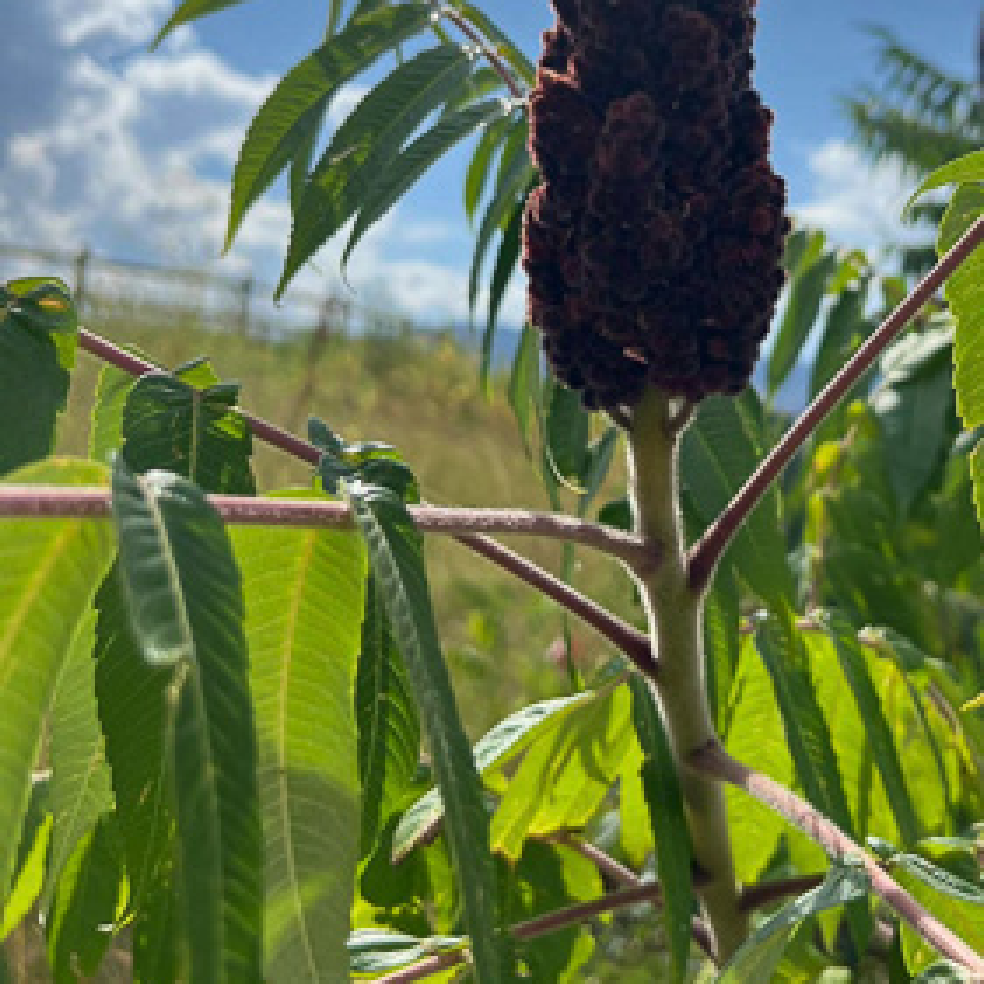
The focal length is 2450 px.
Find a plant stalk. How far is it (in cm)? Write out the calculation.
Pixel: (684, 663)
Endpoints: (642, 397), (726, 957)
Size in pixels = √((726 - 642)² + (957 - 397)²) = 566 px
Actual size ≈ 13.0 cm
Distance from the camera = focal length · actual size / size in pixels = 2450 · 13.0 / 566 = 56.3 cm
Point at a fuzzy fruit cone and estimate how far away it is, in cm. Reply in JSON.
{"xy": [656, 68], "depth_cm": 57.1}
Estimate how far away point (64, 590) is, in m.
0.417
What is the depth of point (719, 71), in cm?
56.8
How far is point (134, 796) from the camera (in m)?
0.448
